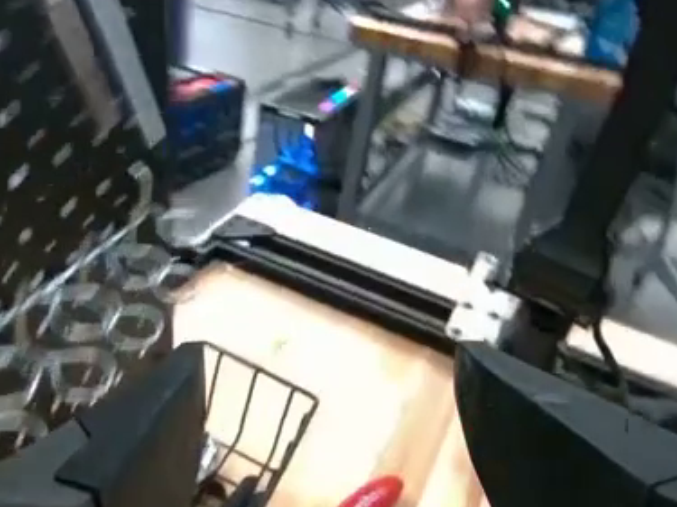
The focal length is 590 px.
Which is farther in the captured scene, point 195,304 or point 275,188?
point 275,188

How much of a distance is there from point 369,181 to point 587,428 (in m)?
2.290

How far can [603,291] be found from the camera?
53.2 cm

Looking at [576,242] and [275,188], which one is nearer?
[576,242]

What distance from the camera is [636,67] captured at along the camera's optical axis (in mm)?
455

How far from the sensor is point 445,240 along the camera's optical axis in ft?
7.932

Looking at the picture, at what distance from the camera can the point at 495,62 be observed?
174.1 centimetres

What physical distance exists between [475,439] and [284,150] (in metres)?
2.159

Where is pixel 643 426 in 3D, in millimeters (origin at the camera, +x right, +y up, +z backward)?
(38, -22, -75)

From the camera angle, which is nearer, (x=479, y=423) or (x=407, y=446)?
(x=479, y=423)

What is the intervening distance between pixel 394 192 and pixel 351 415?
7.427 ft

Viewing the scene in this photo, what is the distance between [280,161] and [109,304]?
6.565ft

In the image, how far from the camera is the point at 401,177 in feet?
9.505

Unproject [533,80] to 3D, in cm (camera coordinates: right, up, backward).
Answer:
(54.3, 48.7, -171.1)

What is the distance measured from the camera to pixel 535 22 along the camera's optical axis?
2060 mm

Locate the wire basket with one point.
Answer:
(244, 419)

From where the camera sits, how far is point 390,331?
648 millimetres

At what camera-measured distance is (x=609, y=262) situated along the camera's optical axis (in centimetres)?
52.6
